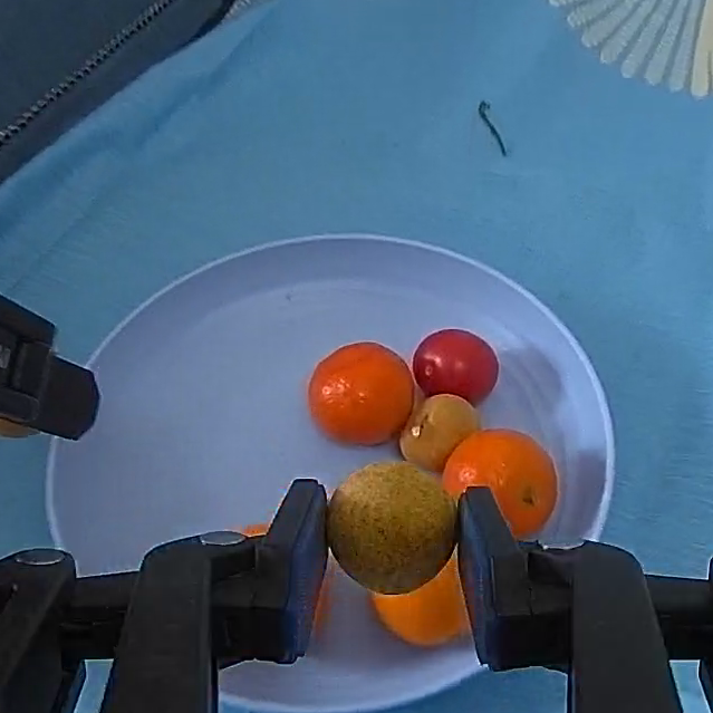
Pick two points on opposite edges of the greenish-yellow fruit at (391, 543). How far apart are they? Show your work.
Actual size ≈ 2.2 cm
Opposite edges: (391, 462), (391, 595)
Size in pixels = 595 − 462 = 133 px
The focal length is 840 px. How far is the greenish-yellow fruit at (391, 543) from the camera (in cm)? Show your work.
Depth = focal length × actual size / size in pixels = 840 × 2.2 / 133 = 13.9 cm
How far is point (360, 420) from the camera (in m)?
0.286
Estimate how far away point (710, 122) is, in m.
0.415
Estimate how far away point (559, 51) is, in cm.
45.7
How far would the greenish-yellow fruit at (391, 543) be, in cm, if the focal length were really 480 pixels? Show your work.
Depth = focal length × actual size / size in pixels = 480 × 2.2 / 133 = 7.9 cm
